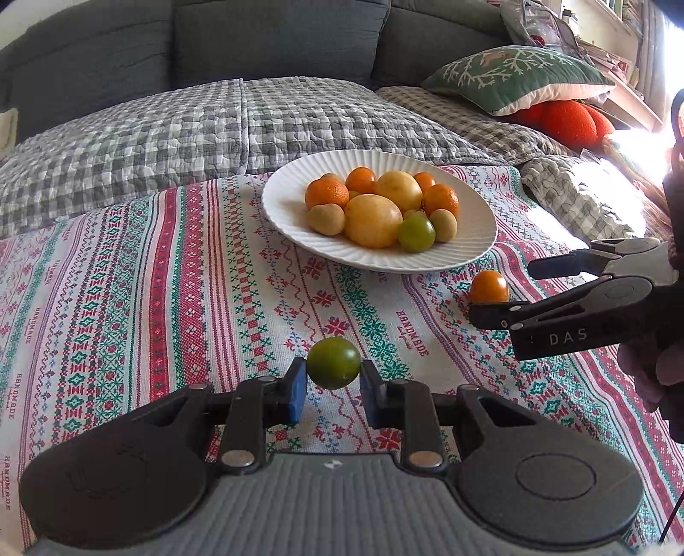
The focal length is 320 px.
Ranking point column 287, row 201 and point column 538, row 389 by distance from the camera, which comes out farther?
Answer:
point column 287, row 201
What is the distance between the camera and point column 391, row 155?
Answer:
13 inches
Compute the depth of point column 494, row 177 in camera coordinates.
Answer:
15 inches
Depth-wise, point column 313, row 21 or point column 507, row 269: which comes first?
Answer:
point column 507, row 269
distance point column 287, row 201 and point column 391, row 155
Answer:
6 inches
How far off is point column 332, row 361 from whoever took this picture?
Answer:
6 inches
